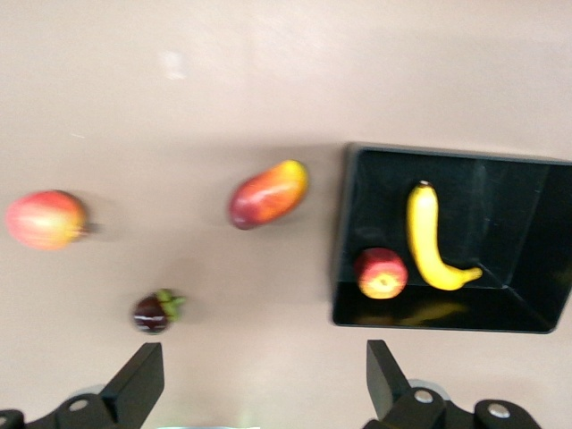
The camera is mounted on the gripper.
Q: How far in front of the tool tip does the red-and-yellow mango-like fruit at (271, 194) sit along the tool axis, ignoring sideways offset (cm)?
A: roughly 28.3 cm
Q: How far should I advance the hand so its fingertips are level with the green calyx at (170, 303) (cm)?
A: roughly 35.9 cm
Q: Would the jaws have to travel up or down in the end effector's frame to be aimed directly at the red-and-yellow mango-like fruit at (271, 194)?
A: up
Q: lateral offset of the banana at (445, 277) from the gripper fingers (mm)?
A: right 242 mm
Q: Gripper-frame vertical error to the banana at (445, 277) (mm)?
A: down 56 mm
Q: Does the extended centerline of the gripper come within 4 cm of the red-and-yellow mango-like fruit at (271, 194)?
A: no
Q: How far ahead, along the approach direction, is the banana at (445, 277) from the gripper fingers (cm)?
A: roughly 34.5 cm
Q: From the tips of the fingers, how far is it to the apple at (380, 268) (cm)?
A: roughly 34.2 cm
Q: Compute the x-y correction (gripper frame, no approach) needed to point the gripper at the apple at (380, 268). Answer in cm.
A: right 13.6 cm; down 3.4 cm
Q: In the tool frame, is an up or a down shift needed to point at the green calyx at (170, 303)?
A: down
